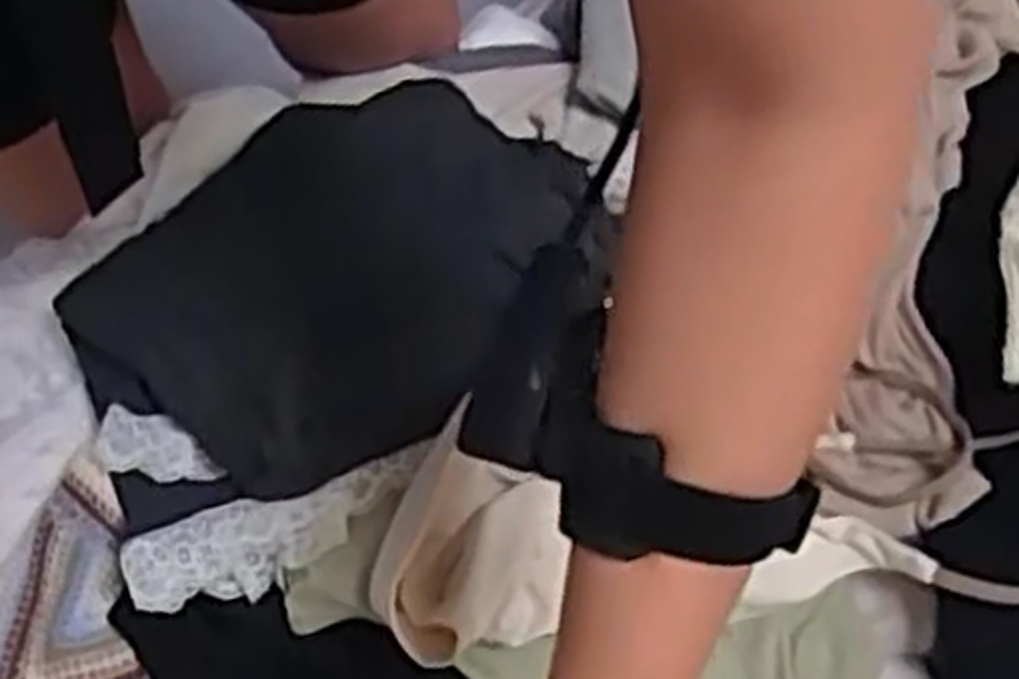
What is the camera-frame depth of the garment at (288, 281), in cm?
74.6
